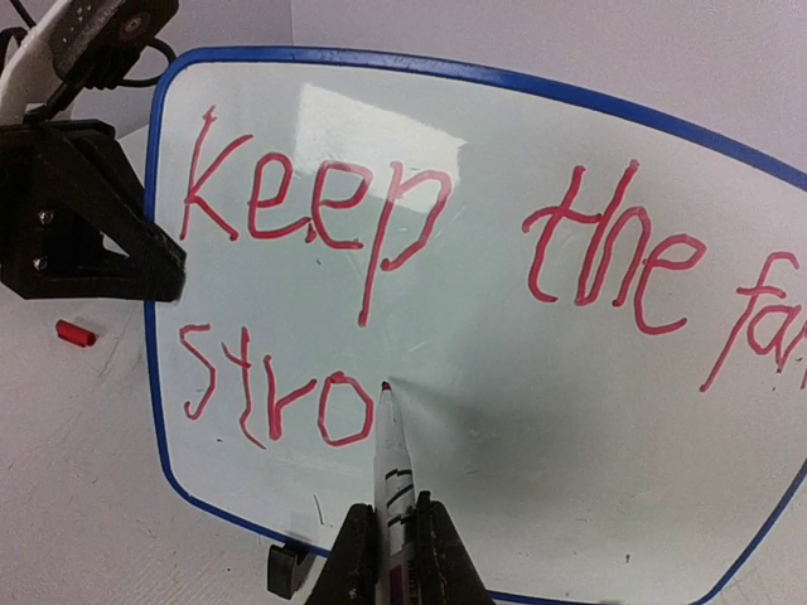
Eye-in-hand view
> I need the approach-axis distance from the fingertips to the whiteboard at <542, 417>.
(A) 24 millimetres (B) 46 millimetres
(B) 46 millimetres
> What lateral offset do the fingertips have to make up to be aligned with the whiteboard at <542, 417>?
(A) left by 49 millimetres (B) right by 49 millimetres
(B) right by 49 millimetres
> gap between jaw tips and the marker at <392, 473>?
14 millimetres
